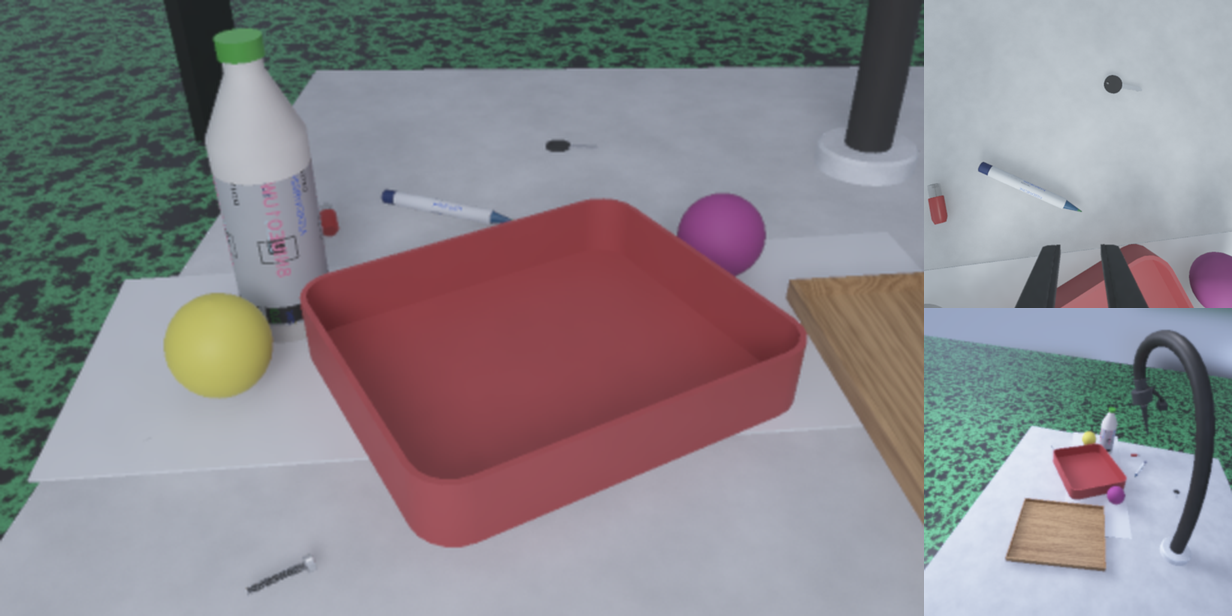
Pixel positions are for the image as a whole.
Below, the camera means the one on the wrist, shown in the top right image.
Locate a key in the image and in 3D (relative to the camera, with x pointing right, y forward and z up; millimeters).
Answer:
(1117,85), at (54, 323, 94)

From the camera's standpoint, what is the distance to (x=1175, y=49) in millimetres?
344

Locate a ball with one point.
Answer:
[1222, 284]

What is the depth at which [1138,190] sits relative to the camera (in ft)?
1.026

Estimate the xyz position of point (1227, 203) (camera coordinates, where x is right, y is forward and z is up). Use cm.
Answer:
(20.5, 32.6, -6.7)

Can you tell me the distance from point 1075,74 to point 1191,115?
0.173 meters

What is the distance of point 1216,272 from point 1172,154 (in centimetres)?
14.5

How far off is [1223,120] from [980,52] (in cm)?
34.9

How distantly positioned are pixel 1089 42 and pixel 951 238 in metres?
0.308

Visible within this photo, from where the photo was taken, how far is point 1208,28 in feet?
1.165

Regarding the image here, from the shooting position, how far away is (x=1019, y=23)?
0.321 meters

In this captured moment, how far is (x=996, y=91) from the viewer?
306 mm

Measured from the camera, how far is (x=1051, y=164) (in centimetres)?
30.3

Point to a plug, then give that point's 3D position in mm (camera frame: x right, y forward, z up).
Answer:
[936,204], at (-160, 269, -58)

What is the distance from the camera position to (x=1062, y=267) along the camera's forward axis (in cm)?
28.8

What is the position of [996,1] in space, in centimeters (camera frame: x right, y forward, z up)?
(-11.1, 32.0, 20.8)

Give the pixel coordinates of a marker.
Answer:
(1026,186)

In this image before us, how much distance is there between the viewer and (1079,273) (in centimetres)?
29.0
